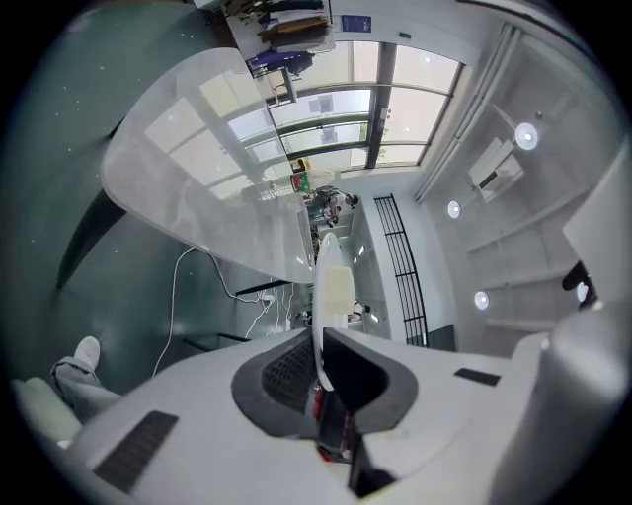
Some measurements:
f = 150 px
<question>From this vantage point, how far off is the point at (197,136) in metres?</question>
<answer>0.16</answer>
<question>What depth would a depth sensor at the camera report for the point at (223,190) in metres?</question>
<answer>0.23</answer>
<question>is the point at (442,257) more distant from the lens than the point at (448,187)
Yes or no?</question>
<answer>yes</answer>
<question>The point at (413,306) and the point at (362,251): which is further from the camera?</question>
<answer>point at (362,251)</answer>
